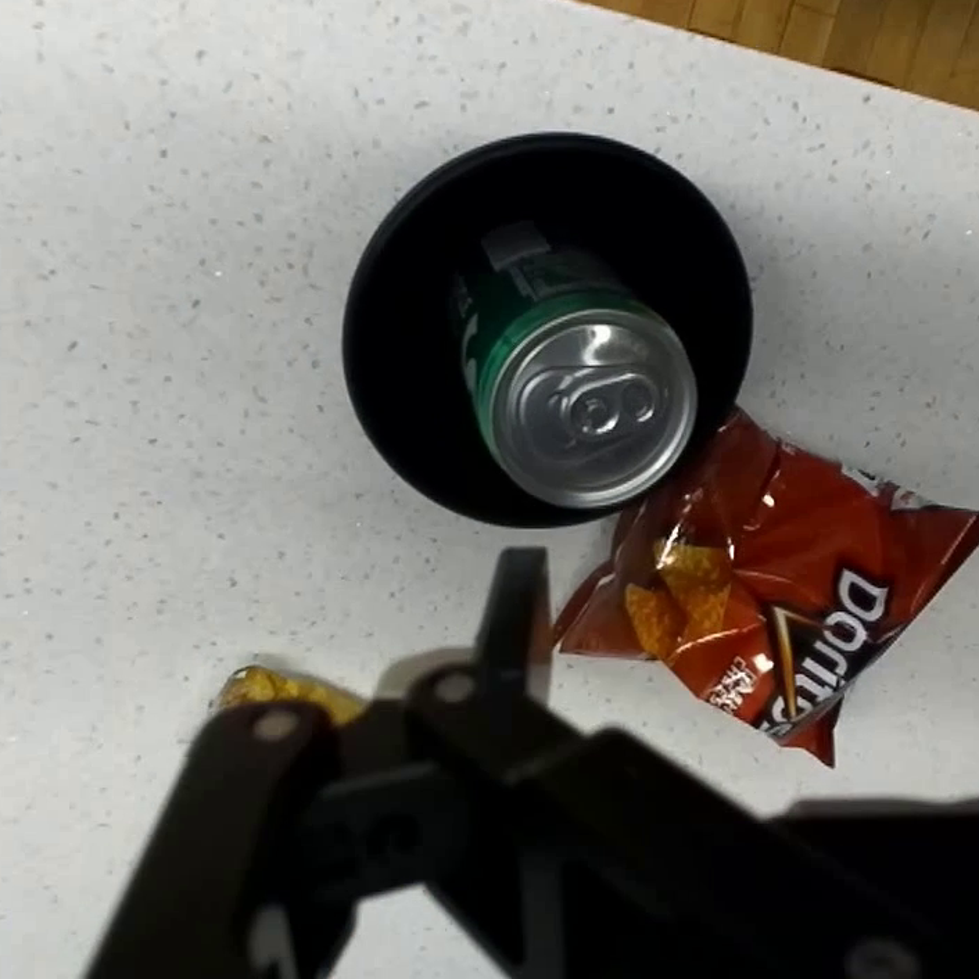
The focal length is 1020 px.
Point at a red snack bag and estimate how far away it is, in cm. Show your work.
Location: (785, 558)
Edges: (718, 706), (824, 459)
Apparent size = √((824 − 718)² + (706 − 459)²) = 269 px
Physical size ≈ 10.3 cm
Distance = focal length × physical size ÷ apparent size = 1020 × 10.3 ÷ 269 = 39.1 cm
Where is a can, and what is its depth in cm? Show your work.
Location: (576, 364)
Edges: (487, 444), (633, 294)
Apparent size = √((633 − 487)² + (444 − 294)²) = 209 px
Physical size ≈ 5.2 cm
Distance = focal length × physical size ÷ apparent size = 1020 × 5.2 ÷ 209 = 25.4 cm
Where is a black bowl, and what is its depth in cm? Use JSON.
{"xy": [576, 183], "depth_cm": 29.2}
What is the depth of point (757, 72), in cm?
33.7
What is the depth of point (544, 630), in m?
0.148
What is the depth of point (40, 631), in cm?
37.4
